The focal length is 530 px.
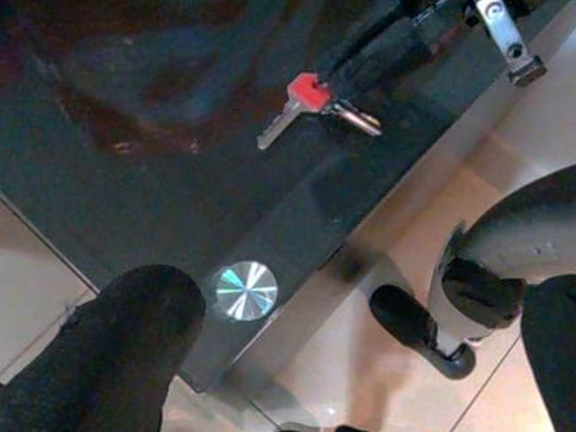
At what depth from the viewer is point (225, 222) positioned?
0.262 m

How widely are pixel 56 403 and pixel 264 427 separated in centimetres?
70.0

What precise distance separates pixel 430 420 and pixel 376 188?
0.566 metres

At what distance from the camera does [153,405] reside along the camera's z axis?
3.15 inches

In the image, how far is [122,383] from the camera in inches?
2.75

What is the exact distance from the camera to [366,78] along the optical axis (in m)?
0.258

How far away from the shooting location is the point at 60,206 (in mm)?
261

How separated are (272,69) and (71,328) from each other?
0.769 feet

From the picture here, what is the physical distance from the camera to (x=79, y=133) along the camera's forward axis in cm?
27.4

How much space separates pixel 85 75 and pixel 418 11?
0.559 feet

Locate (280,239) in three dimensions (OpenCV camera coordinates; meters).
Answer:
(-0.004, 0.012, 0.260)

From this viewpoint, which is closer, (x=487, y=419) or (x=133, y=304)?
(x=133, y=304)

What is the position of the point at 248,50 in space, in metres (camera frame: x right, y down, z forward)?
(-0.021, -0.088, 0.293)

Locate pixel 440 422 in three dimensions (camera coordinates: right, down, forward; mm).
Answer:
(215, 291, 723)

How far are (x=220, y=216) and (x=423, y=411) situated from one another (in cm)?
58.5

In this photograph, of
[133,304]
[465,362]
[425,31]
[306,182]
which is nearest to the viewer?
[133,304]

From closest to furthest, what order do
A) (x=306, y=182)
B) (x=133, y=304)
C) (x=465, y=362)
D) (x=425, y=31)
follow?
(x=133, y=304)
(x=425, y=31)
(x=306, y=182)
(x=465, y=362)

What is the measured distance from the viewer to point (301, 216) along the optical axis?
264 mm

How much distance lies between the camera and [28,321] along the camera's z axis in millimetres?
752

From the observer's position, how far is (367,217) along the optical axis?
26.9cm

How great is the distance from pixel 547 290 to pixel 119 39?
0.868 ft

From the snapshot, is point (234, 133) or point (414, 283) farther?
point (414, 283)

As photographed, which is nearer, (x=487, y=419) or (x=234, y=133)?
(x=234, y=133)
